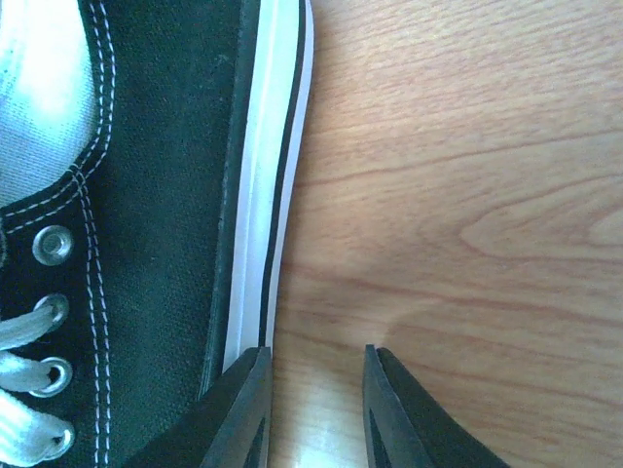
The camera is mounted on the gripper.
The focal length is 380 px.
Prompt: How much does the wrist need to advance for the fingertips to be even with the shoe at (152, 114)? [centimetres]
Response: around 5.4 centimetres

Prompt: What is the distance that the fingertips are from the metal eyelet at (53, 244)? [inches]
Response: around 3.6 inches

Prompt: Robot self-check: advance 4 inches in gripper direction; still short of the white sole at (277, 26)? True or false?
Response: false

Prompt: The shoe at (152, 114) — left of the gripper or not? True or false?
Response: true

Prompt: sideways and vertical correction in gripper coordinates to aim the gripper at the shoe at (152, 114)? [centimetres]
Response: left by 5.3 centimetres, then up by 5.3 centimetres

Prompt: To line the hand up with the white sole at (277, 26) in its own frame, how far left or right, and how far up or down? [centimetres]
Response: left by 1.1 centimetres, then up by 7.8 centimetres

